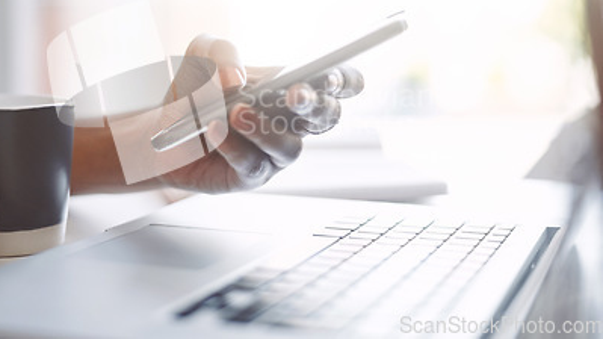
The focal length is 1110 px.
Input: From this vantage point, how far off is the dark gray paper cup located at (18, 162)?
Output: 61.7 centimetres
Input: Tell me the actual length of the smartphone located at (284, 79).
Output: 15.7 centimetres
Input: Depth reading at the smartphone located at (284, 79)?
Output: 63.0 centimetres
